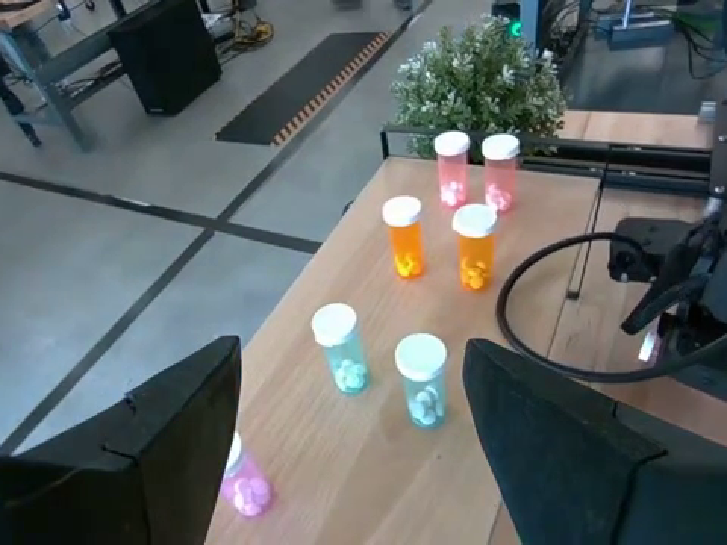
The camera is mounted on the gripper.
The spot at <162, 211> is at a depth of 233 cm.
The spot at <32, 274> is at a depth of 213 cm.
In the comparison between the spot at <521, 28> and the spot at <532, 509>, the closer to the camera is the spot at <532, 509>.
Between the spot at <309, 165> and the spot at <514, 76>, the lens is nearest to the spot at <514, 76>.
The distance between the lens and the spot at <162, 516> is 6 cm.
